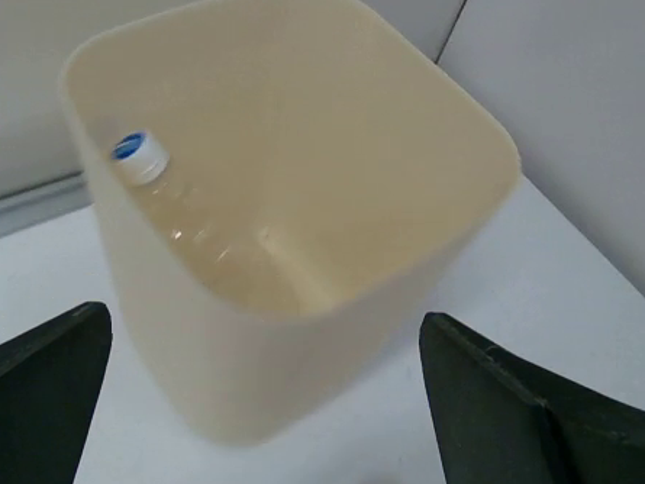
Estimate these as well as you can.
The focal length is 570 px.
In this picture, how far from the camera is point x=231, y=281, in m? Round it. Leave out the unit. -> 0.53
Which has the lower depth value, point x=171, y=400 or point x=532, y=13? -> point x=171, y=400
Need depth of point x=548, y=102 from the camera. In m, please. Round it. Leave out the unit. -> 0.68
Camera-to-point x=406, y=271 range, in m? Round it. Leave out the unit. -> 0.26
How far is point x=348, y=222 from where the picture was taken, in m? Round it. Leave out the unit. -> 0.49
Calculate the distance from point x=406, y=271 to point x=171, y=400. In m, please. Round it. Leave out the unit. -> 0.28
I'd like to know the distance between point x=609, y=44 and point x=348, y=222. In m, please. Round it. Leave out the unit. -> 0.35
